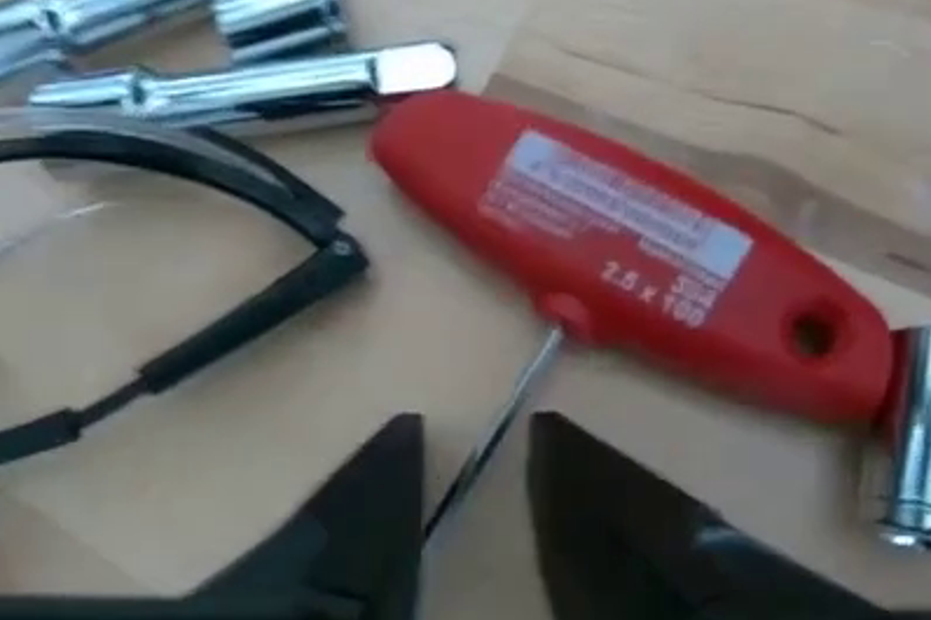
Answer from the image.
Length of the red handle seen at x=649, y=265? I need it in cm. I'd put the red handle seen at x=649, y=265 at 6.4 cm.
Teleop here, how wide is the red handle seen at x=649, y=265 so I can set the jaws? I need it in cm. It measures about 2.2 cm.
